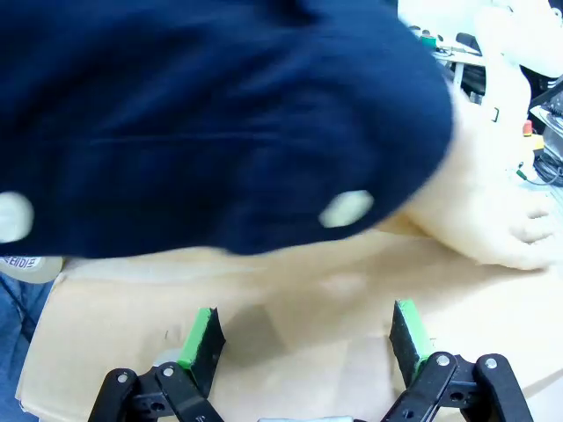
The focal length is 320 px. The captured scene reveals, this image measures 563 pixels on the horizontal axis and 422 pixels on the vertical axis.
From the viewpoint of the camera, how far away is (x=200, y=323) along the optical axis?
4.66 inches

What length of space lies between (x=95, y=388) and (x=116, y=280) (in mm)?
68

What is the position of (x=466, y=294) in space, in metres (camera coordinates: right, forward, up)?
(0.100, 0.149, -0.042)

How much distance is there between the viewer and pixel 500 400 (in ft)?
0.206

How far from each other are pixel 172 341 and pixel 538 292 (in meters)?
0.205

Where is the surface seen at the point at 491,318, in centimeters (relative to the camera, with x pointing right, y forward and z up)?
(10.9, 13.5, -5.4)

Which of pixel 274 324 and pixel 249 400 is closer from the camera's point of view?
pixel 249 400

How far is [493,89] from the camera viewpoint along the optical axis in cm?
55.1

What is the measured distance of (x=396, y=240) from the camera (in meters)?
0.197

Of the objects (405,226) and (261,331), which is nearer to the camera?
(261,331)

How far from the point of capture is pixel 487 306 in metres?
0.141

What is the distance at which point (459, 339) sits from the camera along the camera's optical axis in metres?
0.130

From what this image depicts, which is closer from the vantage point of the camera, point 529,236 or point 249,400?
point 249,400

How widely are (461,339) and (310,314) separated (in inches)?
3.05

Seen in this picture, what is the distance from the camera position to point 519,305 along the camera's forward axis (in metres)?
0.137

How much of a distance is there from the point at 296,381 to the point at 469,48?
87.05 inches

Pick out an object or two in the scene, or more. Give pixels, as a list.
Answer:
- dark sleeve (221, 123)

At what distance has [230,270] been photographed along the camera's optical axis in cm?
17.7
